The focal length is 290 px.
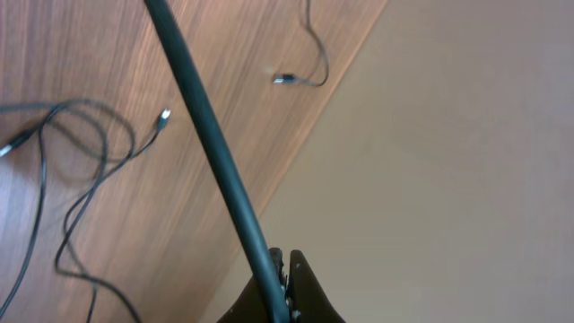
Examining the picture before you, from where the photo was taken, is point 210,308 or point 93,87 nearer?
point 93,87

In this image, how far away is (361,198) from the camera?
0.551m

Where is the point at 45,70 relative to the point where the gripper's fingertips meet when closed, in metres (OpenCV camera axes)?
(-0.221, -0.118, 0.168)

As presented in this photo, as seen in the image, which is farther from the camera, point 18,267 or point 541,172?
point 541,172

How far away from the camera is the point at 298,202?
64.1cm

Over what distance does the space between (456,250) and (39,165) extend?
569mm

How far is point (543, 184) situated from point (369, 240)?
271 mm

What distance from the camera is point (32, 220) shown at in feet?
1.121

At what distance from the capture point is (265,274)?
66 mm

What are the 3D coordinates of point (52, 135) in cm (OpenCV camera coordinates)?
(-24.6, -2.7, 30.0)

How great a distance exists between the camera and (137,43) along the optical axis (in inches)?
11.82

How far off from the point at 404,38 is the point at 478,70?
13.3 centimetres

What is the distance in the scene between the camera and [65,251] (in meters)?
0.400

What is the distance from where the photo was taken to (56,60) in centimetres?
26.4

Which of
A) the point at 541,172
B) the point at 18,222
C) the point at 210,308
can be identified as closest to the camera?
the point at 18,222

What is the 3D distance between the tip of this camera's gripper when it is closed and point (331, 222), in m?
0.511

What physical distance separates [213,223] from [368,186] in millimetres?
320

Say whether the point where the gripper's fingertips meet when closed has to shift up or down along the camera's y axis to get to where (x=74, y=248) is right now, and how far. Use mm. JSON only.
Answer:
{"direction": "down", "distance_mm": 89}

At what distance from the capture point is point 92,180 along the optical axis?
1.188 ft

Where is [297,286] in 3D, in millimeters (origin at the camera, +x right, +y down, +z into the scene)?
(2, 29, 68)

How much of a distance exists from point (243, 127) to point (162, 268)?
0.335 m

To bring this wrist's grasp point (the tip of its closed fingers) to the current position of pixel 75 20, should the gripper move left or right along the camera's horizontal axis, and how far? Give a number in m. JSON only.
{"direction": "left", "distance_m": 0.188}

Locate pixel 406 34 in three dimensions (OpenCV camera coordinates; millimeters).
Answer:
(207, -222, 502)

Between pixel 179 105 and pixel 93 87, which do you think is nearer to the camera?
pixel 93 87

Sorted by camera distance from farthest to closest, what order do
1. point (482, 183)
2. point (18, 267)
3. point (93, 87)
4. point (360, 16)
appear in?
point (360, 16), point (482, 183), point (18, 267), point (93, 87)

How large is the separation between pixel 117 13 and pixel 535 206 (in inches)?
21.89

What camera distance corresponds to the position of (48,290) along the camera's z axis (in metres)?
0.422
